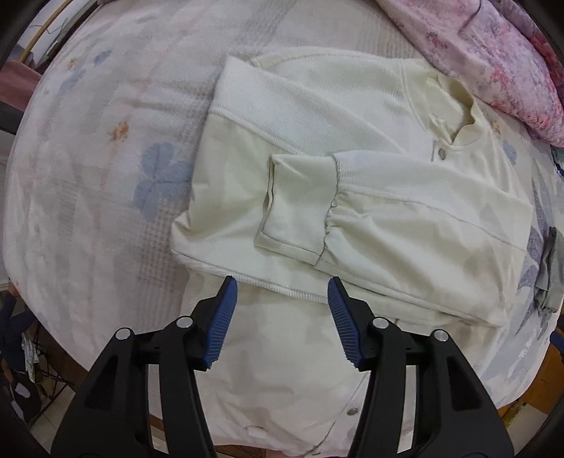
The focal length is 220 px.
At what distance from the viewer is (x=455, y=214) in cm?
20.2

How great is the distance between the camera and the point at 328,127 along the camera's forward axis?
0.197 meters

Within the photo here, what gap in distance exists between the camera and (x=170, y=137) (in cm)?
18.8

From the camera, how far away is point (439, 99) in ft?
0.677

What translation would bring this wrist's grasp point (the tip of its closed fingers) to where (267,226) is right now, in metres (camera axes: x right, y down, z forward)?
(-0.014, -0.035, 0.056)

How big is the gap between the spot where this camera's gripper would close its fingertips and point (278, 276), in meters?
0.060

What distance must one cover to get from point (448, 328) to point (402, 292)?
4.39 inches

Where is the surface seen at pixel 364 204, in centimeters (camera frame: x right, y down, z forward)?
(7.7, -2.2, 19.7)

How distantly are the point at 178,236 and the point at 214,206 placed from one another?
0.138 feet

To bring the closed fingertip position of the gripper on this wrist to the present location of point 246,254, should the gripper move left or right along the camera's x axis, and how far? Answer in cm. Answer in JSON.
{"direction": "left", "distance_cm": 3.2}

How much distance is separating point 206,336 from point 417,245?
215mm

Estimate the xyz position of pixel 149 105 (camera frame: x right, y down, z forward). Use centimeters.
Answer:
(-16.7, -15.1, 19.8)

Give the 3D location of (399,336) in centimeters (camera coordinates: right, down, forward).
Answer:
(3.9, 3.7, 5.9)

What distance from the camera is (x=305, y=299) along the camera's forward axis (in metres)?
0.190

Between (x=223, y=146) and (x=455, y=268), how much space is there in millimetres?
290

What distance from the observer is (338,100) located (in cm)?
20.0

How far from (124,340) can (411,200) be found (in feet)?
0.824

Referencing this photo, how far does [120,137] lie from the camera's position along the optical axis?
19.3cm

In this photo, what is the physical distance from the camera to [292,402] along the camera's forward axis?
0.175 m

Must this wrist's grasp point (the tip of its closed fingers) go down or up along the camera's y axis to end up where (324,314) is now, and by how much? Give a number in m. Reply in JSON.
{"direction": "down", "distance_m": 0.048}

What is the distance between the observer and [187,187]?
0.191 m

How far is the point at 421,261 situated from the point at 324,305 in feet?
0.380
